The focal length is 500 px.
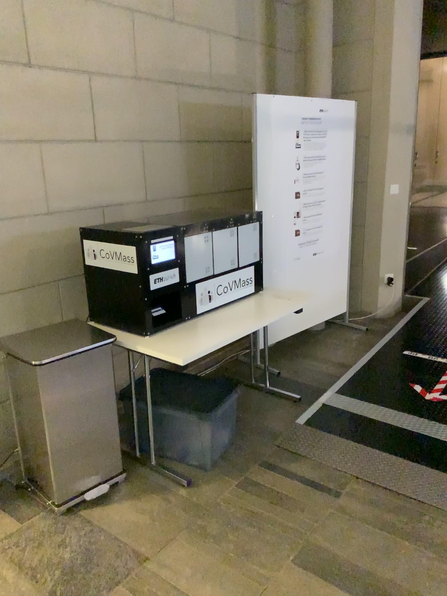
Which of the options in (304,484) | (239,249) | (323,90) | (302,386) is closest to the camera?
(304,484)

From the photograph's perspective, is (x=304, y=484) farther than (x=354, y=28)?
No

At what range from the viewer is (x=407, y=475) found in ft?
7.94

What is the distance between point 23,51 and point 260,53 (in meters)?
2.29

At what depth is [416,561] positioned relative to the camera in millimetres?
1934

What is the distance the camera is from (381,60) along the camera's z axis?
13.5 ft

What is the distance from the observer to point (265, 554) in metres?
1.98

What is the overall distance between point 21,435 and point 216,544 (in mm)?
1234

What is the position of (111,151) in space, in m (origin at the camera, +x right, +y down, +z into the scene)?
(-0.70, -0.89, 3.15)

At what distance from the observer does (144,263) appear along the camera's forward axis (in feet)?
7.87

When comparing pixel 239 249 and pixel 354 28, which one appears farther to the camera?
pixel 354 28

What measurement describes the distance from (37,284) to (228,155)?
2.03m

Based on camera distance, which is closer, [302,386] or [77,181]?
[77,181]

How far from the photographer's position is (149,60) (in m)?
3.28

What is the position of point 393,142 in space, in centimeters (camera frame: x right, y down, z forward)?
(149, -130, 431)

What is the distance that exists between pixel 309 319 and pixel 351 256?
77 cm

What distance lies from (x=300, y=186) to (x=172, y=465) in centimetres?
223

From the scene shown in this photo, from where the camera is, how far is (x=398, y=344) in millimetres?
3883

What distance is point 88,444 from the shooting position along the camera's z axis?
2.36 m

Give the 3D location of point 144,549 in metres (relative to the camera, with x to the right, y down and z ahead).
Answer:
(-0.32, 1.05, 2.03)

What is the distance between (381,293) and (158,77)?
2774 millimetres

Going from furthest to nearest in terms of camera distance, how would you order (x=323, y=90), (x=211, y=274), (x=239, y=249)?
1. (x=323, y=90)
2. (x=239, y=249)
3. (x=211, y=274)

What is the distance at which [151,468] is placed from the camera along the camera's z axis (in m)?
2.58
